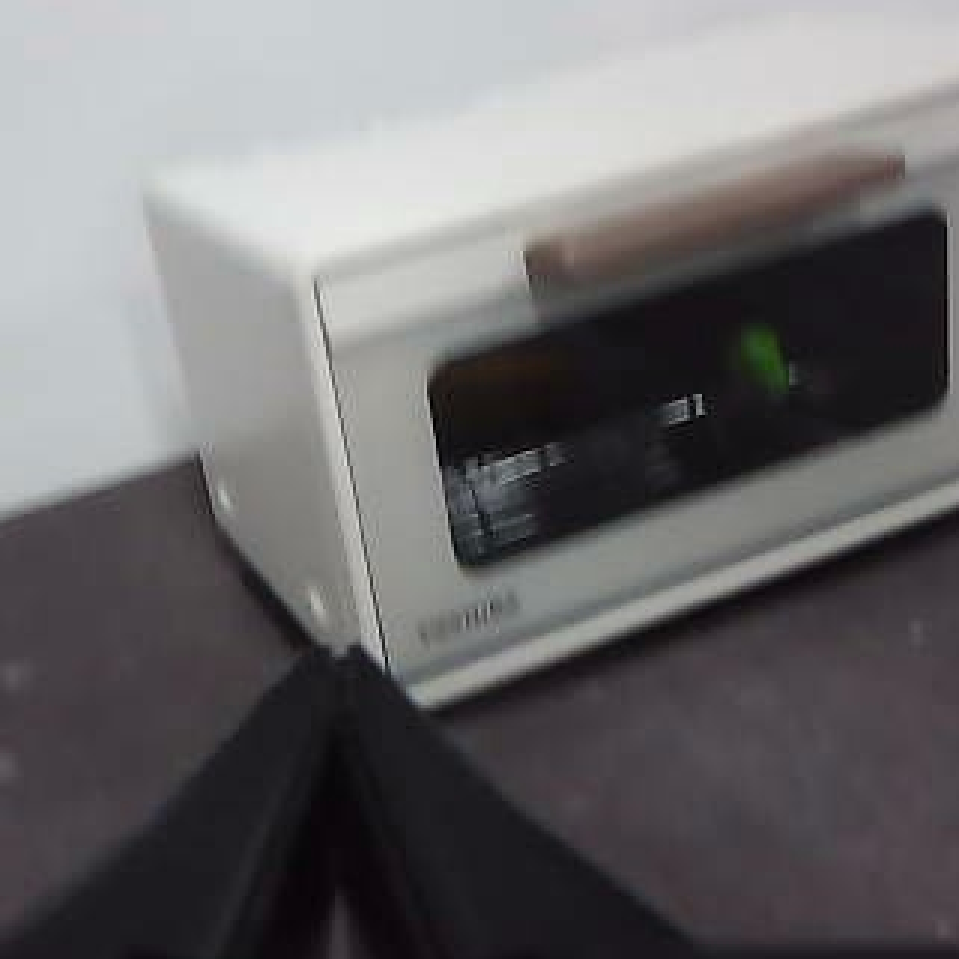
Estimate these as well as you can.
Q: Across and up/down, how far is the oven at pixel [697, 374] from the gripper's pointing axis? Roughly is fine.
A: Move 14cm right and 9cm down.
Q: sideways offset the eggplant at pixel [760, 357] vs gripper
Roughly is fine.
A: Best guess: 16cm right.
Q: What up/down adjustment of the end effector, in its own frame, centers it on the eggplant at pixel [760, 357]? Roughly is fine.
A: The gripper should go 9cm down.
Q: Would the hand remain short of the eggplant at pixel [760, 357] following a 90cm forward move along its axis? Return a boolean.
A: false
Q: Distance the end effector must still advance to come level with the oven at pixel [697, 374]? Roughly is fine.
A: 38cm from the fingertips.
